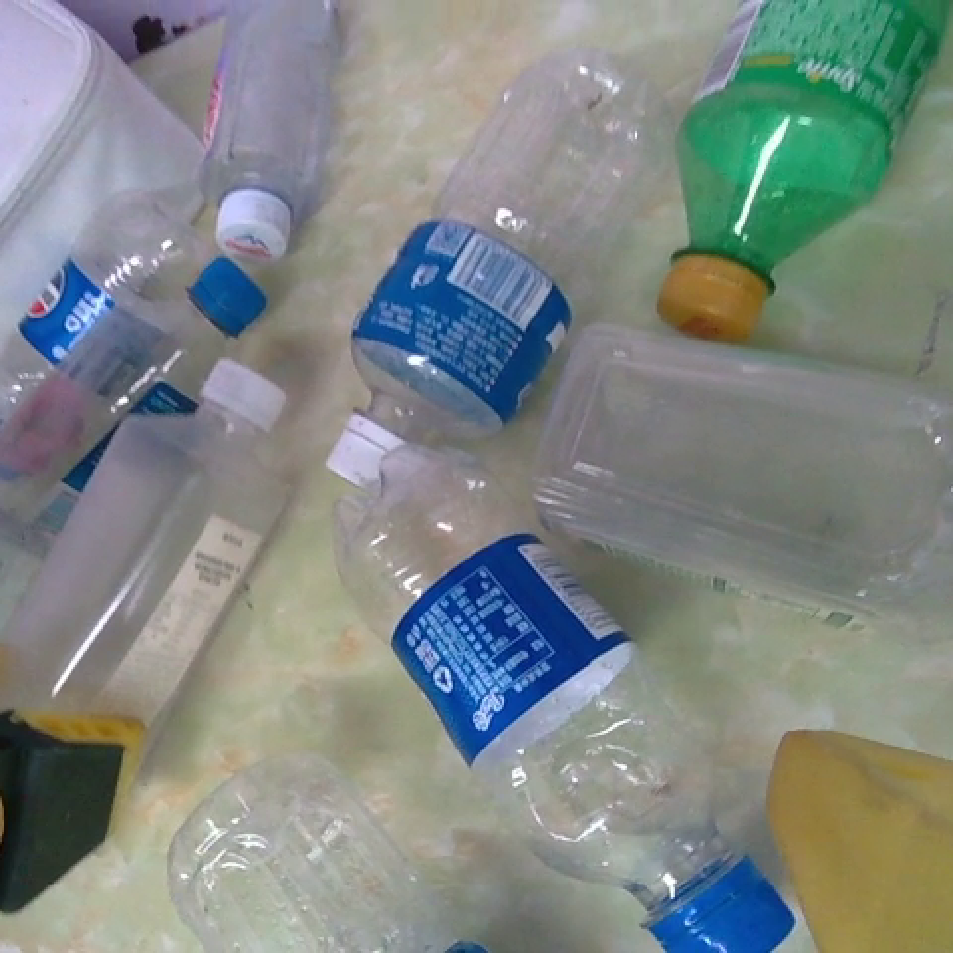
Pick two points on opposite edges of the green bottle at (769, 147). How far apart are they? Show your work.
Real size ≈ 5.9 cm
Edge pixels: (687, 112), (873, 191)
Size in the image = √((873 − 687)² + (191 − 112)²) = 202 px
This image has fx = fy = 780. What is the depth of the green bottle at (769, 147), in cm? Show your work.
Depth = focal length × real size ÷ size in the image = 780 × 5.9 ÷ 202 = 22.8 cm
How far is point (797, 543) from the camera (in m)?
0.18
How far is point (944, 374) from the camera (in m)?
0.22
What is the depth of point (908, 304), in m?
0.23
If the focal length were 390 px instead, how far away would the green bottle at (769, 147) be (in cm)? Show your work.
Depth = focal length × real size ÷ size in the image = 390 × 5.9 ÷ 202 = 11.4 cm
